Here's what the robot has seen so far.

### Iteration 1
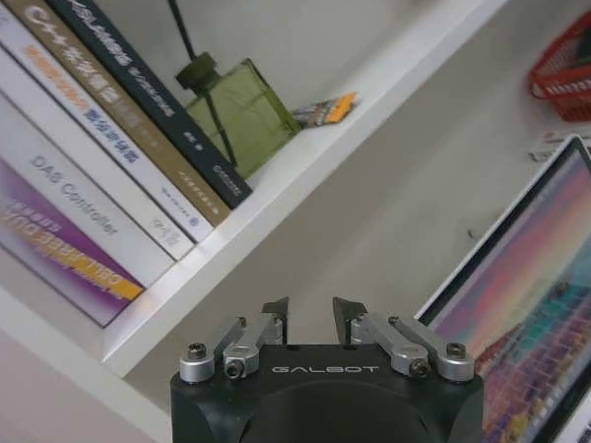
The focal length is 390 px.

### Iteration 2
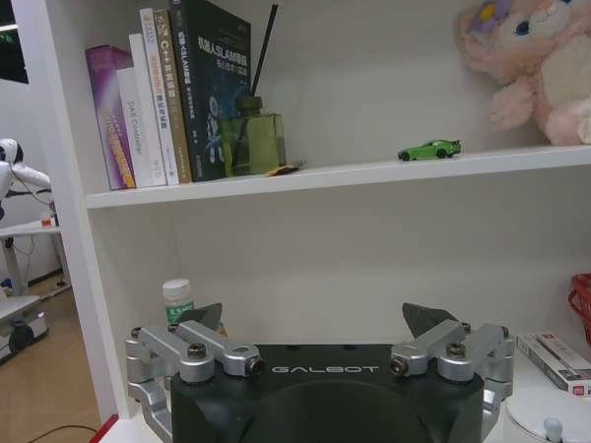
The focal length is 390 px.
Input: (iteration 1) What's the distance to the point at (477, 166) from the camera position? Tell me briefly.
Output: Depth: 0.692m.
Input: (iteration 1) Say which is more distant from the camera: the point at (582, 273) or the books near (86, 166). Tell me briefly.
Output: The farther one is the point at (582, 273).
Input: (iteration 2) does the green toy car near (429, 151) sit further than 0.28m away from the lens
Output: yes
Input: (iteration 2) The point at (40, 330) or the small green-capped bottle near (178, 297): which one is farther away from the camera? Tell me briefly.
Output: That's the point at (40, 330).
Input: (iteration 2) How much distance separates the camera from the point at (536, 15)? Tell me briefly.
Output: 0.523m or so.
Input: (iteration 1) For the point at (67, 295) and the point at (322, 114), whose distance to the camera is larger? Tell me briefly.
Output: the point at (322, 114)
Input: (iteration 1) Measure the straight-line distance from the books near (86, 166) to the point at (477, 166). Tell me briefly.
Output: ~0.635m
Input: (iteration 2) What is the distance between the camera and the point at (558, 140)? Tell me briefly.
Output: I'd estimate 0.514m.
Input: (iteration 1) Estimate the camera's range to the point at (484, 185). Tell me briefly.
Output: Its depth is about 0.704m.
